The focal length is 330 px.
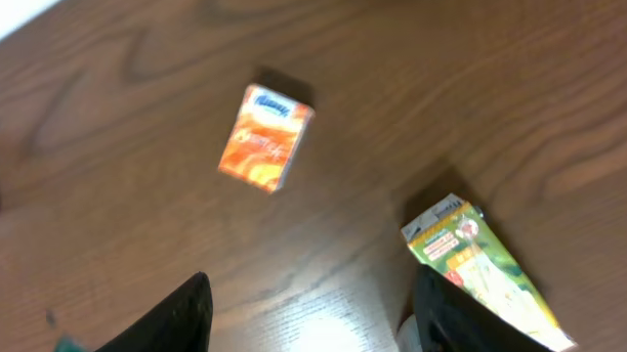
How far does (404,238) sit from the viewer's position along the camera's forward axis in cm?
28.5

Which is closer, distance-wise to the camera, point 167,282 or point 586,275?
point 586,275

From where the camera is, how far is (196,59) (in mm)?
292

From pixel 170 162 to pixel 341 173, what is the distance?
0.518 ft

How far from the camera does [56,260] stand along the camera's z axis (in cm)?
32.9

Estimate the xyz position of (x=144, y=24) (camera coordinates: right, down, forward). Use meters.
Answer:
(-0.152, -0.137, 0.294)

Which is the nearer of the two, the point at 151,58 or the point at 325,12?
the point at 325,12

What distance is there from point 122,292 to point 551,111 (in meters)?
0.42

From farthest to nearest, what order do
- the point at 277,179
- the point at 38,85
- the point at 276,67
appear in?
1. the point at 38,85
2. the point at 276,67
3. the point at 277,179

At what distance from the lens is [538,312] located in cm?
24.0

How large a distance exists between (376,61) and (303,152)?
9.7 cm

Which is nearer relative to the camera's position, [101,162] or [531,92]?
[531,92]

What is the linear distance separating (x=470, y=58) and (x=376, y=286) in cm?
20.4

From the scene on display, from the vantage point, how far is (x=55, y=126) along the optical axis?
0.31 metres

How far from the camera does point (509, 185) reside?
27.1 centimetres

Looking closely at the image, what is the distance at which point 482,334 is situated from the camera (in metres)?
0.06

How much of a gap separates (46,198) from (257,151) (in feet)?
0.77

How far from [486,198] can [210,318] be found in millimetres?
248

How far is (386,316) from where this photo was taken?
0.967 ft

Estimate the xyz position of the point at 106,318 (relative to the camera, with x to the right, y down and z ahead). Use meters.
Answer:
(-0.211, 0.145, 0.329)

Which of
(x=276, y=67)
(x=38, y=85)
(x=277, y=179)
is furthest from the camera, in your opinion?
(x=38, y=85)

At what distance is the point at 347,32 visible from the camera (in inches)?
10.80

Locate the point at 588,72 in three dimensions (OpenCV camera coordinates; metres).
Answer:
(0.210, -0.079, 0.256)
